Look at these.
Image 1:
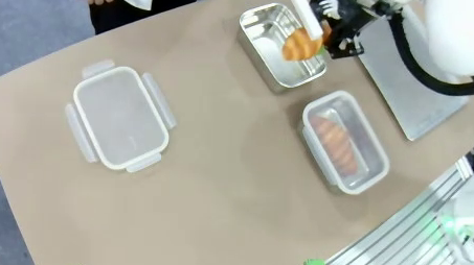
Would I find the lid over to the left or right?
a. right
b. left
b
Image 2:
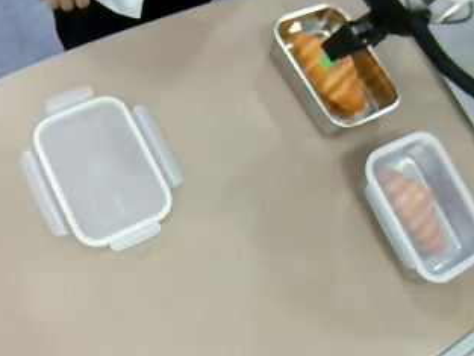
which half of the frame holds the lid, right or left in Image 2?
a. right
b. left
b
